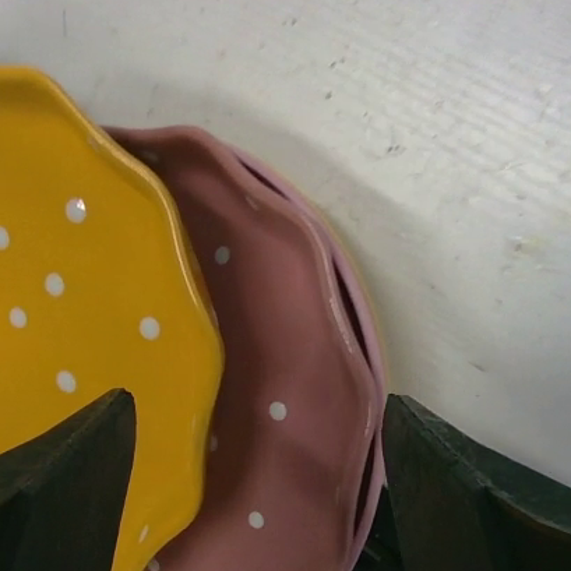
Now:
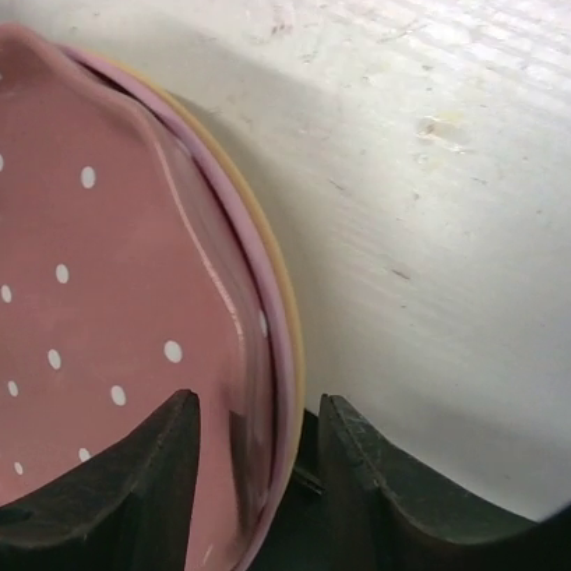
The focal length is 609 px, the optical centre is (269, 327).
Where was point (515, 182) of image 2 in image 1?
out of view
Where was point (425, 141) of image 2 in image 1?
[511, 257]
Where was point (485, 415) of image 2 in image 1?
hidden
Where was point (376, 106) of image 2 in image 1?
[472, 223]
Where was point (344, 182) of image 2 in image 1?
[435, 281]
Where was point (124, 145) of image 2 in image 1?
[266, 230]
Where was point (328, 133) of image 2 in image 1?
[427, 239]
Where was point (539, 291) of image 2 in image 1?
out of view
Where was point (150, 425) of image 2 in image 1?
on the gripper
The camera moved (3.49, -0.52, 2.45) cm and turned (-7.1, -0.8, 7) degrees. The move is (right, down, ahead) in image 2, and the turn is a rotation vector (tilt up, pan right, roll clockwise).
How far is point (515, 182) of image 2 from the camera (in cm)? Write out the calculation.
Match in image 1: out of view, so can't triangulate
Estimated depth ≈ 16.3 cm
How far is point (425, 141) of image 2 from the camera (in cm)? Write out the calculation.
Match in image 1: (511, 257)
Lens distortion: small
Corrected for the turn = (511, 257) rotated by (7.1, 0.8, -7) degrees = (512, 148)
Shift in x = 512 - 425 = 87 px
Pixels from centre = 512 - 269 = 243 px
Depth = (focal length · move right - pixels from centre · move ahead) / shift = (609 · 3.49 - 243 · 2.45) / 87 = (2125.41 - 595.35) / 87 = 1530.06 / 87 = 17.6 cm
